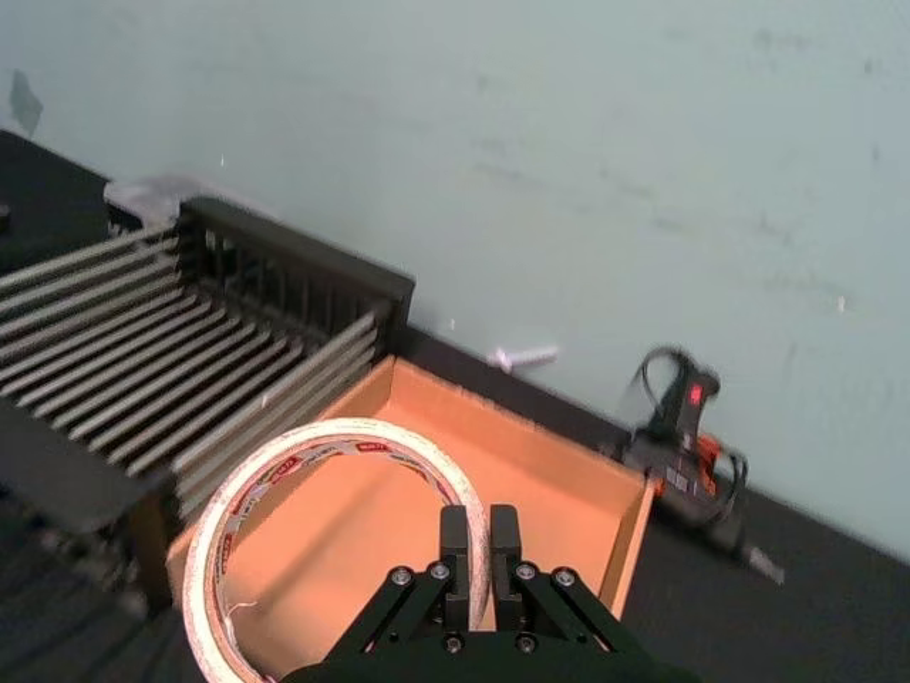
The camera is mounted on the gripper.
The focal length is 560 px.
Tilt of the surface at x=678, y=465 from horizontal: 30 degrees
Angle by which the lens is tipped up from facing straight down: 57 degrees
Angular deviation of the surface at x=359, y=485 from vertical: 90 degrees
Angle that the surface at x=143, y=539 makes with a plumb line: 2 degrees
